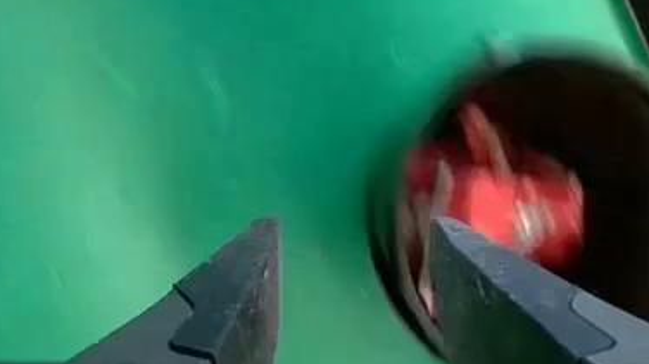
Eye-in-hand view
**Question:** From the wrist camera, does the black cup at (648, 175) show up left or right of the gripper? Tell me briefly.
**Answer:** The answer is right.

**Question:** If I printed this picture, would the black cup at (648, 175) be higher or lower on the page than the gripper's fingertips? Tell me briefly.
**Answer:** The black cup at (648, 175) is higher in the picture.

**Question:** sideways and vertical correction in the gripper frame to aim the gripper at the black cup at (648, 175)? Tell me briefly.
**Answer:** Go 148 millimeters right and 49 millimeters down.

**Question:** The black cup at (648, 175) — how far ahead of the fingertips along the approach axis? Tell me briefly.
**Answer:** 154 millimeters along the approach axis.

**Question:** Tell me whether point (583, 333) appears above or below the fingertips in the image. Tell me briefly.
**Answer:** In the image, point (583, 333) is below the fingertips.

